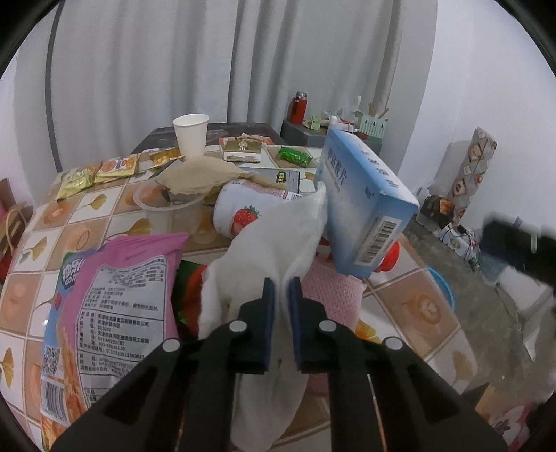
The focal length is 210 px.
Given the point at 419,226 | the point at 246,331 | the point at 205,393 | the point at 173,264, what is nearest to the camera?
the point at 205,393

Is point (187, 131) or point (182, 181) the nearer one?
point (182, 181)

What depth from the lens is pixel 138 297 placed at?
0.099 metres

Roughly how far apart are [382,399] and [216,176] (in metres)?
0.242

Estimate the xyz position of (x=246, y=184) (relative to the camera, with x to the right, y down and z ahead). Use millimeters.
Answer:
(-32, -53, 222)

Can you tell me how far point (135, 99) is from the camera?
0.736 m

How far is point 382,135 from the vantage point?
3.675 ft

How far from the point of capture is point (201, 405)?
41mm

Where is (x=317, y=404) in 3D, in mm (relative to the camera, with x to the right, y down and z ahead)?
(32, 133, 128)

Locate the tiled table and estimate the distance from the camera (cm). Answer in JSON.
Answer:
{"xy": [417, 303], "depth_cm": 20.7}

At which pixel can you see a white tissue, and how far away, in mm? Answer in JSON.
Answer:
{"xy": [264, 257], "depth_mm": 130}

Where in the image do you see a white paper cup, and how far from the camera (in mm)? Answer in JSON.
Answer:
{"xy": [191, 134], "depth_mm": 365}

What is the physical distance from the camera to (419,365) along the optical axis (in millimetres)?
51

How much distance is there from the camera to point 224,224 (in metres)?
0.213

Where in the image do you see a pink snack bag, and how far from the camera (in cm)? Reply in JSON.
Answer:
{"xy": [104, 313], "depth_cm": 8.6}

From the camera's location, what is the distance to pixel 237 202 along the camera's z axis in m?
0.208

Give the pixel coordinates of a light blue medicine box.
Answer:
(361, 205)

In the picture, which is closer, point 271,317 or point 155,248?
point 271,317

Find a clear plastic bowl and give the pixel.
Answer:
[165, 218]

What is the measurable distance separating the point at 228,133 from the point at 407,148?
1057 millimetres

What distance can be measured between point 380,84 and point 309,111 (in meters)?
0.610

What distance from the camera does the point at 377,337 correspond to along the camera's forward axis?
0.174 meters

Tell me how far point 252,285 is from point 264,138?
718 mm
